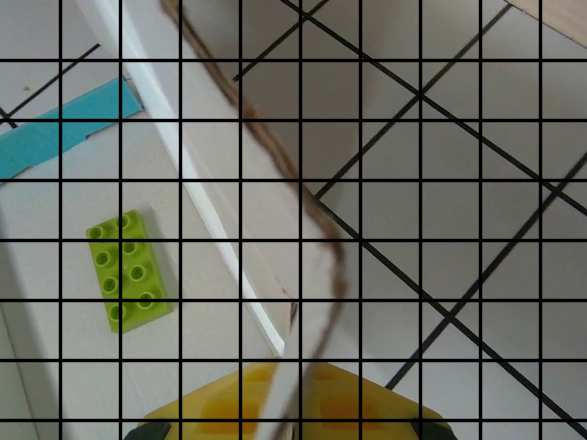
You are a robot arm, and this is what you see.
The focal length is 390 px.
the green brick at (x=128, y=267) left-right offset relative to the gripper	9 cm left
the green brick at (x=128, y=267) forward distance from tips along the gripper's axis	12 cm
